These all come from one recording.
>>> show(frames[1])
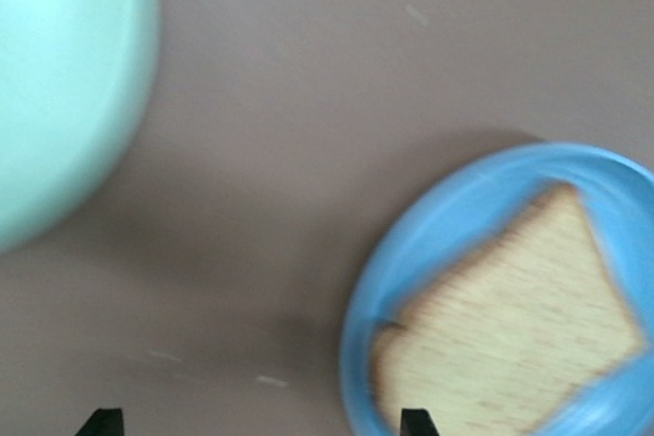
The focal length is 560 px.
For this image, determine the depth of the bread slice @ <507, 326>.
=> Around 264 millimeters.
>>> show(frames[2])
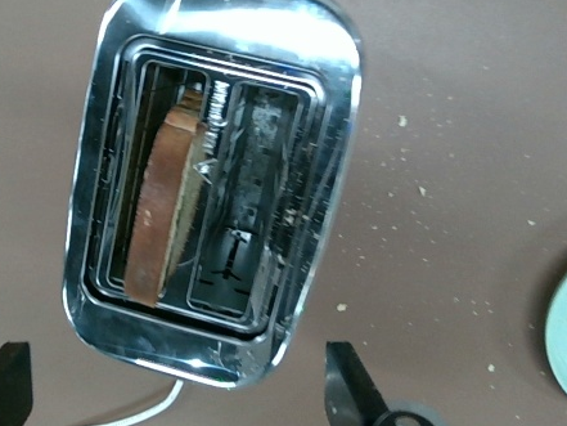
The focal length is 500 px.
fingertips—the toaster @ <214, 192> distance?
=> Around 141 millimeters.
